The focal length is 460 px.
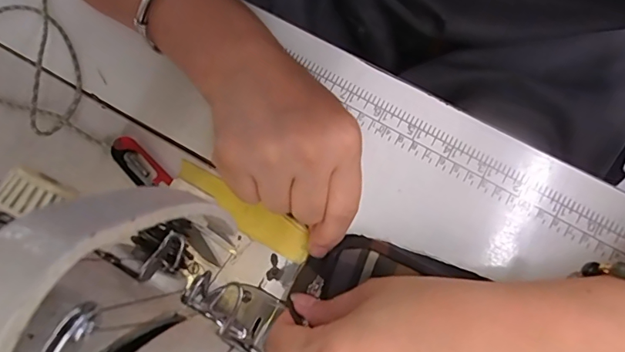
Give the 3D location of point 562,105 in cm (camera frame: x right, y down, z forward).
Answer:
(20.2, -5.7, 37.4)

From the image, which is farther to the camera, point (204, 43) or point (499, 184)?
point (499, 184)

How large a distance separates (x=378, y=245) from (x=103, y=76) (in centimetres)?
22.0

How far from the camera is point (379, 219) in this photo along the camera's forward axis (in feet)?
0.994

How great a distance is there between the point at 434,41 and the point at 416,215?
246 mm

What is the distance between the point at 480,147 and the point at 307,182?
129 mm

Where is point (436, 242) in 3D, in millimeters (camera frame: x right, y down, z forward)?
(80, 42, 298)

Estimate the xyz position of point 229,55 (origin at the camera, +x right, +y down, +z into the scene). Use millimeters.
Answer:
(-47, -69, 263)

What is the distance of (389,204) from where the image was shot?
0.304m

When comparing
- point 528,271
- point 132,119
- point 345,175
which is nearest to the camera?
point 345,175

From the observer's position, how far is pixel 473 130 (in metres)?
0.307

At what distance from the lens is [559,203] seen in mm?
296

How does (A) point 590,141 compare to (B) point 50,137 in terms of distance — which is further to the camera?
(A) point 590,141

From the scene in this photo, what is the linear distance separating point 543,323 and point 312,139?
0.134m

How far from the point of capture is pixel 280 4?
0.499 meters

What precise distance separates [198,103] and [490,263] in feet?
0.717

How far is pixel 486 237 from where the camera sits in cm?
29.6

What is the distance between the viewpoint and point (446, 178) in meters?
0.304

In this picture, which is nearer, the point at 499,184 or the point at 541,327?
the point at 541,327

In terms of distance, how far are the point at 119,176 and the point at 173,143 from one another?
1.65 inches

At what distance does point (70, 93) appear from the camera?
1.051 feet

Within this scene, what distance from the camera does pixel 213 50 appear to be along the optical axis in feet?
0.870

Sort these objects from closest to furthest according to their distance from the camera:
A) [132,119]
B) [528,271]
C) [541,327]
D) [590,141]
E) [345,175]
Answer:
[541,327], [345,175], [528,271], [132,119], [590,141]
